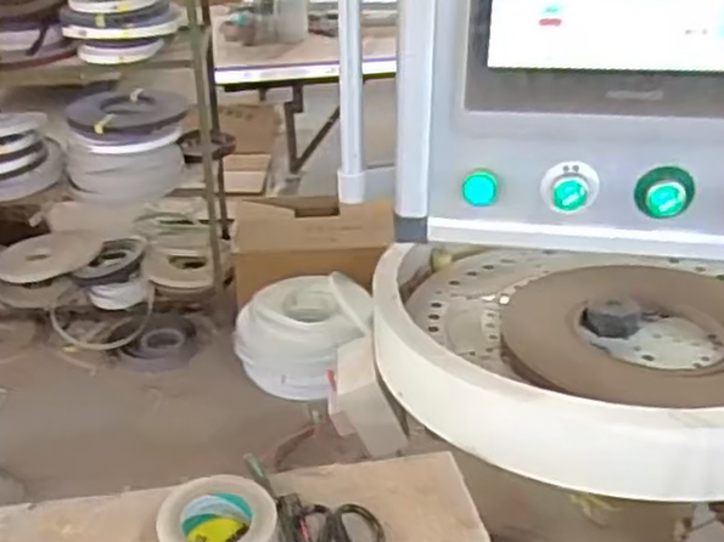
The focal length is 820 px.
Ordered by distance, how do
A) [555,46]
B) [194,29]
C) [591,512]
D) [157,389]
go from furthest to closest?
[157,389] > [194,29] > [591,512] > [555,46]

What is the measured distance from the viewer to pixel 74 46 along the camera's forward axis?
252.6 cm

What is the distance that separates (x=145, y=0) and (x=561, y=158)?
6.658ft

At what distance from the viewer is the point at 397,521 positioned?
878mm

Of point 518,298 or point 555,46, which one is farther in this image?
point 518,298

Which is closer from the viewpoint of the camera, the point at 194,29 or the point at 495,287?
the point at 495,287

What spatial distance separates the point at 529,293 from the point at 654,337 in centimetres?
19.6

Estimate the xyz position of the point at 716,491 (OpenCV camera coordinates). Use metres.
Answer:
(0.400, 0.252, 0.953)

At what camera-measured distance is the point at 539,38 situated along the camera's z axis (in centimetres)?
65.5

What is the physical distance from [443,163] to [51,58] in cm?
212.6

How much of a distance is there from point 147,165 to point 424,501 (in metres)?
2.11

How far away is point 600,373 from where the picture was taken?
1095mm

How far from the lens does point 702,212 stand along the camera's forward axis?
70.2cm

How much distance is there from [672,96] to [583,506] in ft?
5.72

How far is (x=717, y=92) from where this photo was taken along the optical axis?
657 mm

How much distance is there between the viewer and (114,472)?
2.43 metres

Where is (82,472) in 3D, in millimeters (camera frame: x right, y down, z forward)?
(-860, 618, 2436)

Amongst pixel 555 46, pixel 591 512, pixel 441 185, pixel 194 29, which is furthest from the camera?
pixel 194 29

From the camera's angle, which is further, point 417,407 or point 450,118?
point 417,407

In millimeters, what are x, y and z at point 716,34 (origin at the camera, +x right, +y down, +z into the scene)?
(254, -169, 635)

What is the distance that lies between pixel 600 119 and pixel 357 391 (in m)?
0.60

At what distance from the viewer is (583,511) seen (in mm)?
2193

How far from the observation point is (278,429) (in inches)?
101.84
